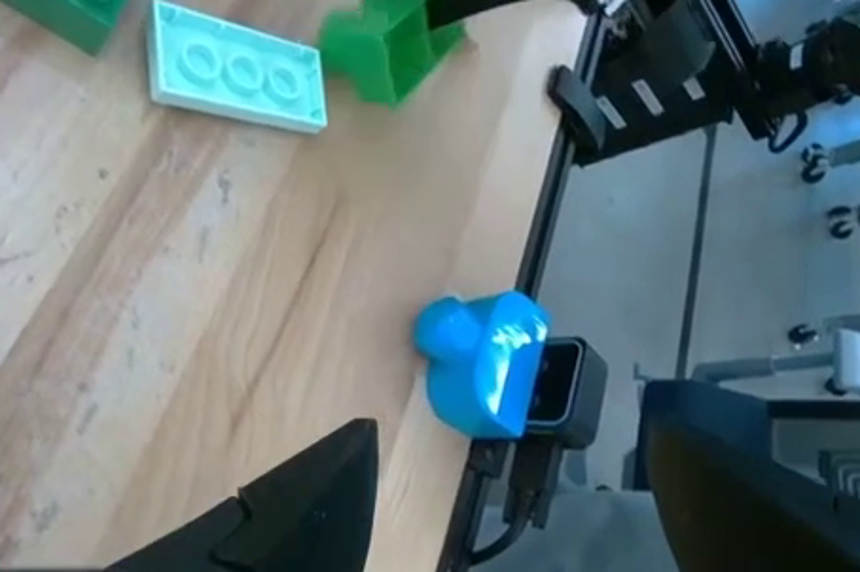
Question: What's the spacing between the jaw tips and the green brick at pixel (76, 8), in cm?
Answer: 18.1 cm.

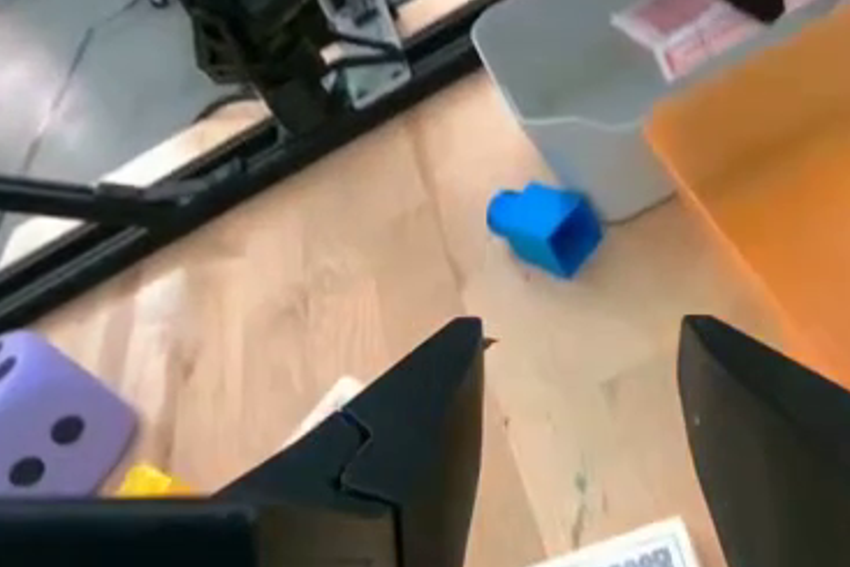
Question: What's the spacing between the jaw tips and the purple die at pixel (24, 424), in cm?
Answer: 39.6 cm.

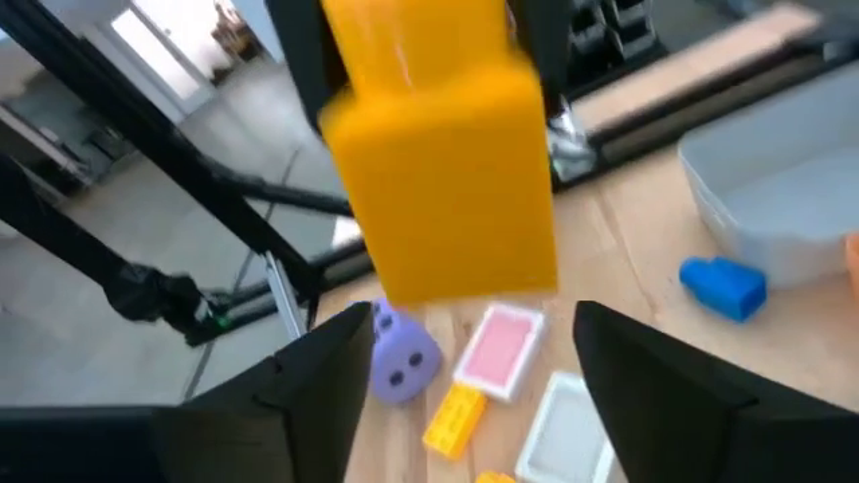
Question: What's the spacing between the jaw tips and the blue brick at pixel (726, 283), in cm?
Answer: 32.2 cm.

